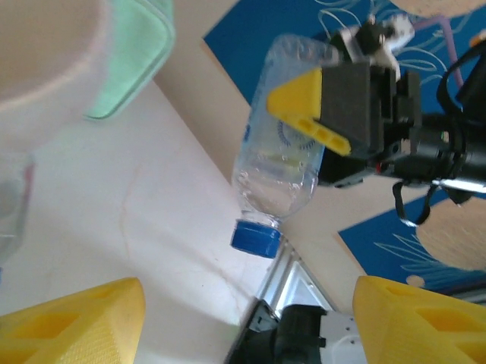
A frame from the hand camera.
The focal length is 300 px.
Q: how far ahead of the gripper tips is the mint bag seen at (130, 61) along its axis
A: 14.5 inches
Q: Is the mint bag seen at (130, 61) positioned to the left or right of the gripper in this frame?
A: left
